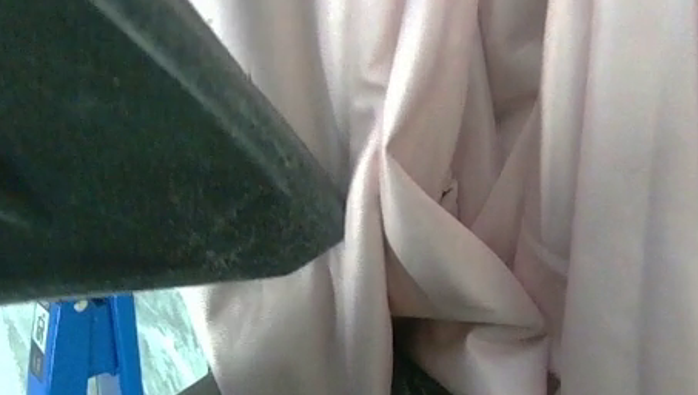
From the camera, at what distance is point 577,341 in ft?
0.339

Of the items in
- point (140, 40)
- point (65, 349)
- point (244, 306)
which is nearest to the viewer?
point (140, 40)

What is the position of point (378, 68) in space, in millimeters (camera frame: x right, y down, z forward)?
(5, -20, 108)

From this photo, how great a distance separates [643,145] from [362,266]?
4.7cm

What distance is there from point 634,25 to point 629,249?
1.36 inches

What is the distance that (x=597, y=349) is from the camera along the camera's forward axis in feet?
0.333

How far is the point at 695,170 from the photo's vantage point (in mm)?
97

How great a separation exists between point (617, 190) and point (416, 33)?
0.040 m

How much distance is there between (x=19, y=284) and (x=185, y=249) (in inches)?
0.66

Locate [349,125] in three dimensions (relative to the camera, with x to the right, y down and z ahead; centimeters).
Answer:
(0.0, -1.1, 10.7)

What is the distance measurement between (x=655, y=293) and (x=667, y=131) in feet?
0.080

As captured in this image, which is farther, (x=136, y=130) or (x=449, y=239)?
(x=449, y=239)

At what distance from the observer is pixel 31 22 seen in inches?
2.04

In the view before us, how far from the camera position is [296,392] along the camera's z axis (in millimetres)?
94

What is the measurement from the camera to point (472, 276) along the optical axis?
109 millimetres

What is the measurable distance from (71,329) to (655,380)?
25.9cm

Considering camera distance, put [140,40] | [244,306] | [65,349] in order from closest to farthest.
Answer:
[140,40]
[244,306]
[65,349]

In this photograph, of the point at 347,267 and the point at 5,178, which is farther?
the point at 347,267

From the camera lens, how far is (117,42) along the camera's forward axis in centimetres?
5.4

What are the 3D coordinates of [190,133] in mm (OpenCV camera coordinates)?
(-15, -6, 62)

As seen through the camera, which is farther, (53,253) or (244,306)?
(244,306)

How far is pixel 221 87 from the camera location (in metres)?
0.062

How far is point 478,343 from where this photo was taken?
11.2 cm
